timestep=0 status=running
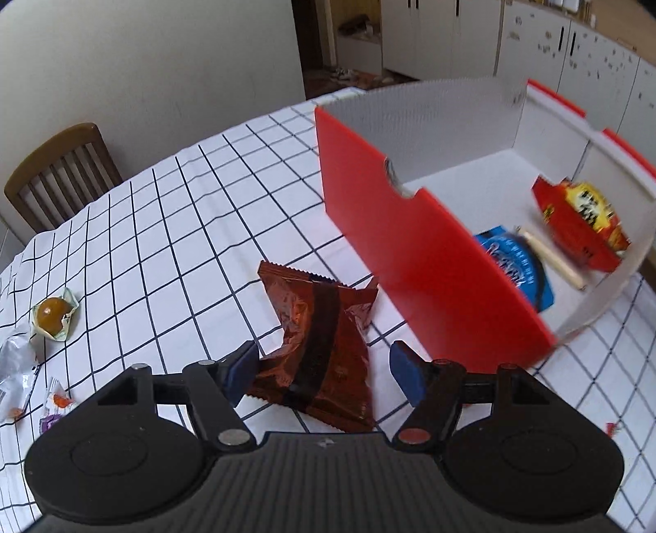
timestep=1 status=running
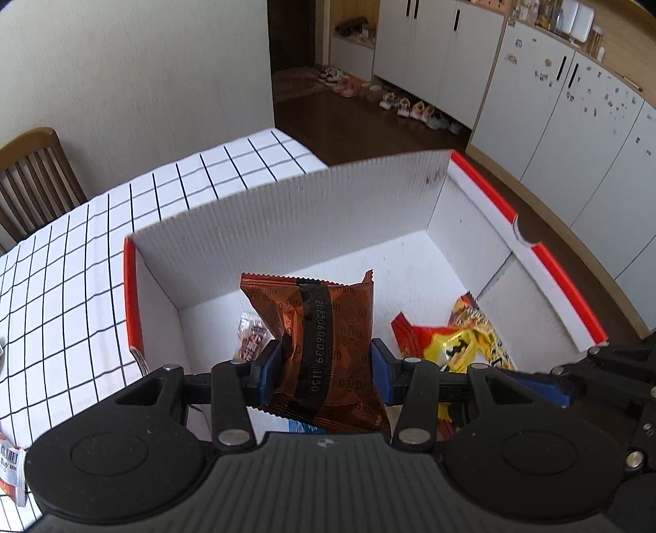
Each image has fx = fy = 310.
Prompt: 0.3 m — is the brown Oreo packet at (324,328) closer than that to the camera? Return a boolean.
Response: true

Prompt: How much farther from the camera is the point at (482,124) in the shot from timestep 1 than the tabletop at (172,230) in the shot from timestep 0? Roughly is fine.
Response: 1.19 m

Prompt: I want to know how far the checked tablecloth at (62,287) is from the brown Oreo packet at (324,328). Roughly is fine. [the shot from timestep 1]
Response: ~0.35 m

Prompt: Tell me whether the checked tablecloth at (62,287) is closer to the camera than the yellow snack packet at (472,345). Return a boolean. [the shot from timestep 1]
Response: false

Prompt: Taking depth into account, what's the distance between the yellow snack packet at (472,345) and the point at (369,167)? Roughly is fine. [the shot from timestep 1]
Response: ~0.15 m

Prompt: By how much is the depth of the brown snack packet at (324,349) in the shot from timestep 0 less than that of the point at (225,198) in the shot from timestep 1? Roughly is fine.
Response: 0.06 m

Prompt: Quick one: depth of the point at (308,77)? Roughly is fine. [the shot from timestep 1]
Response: ~2.31 m

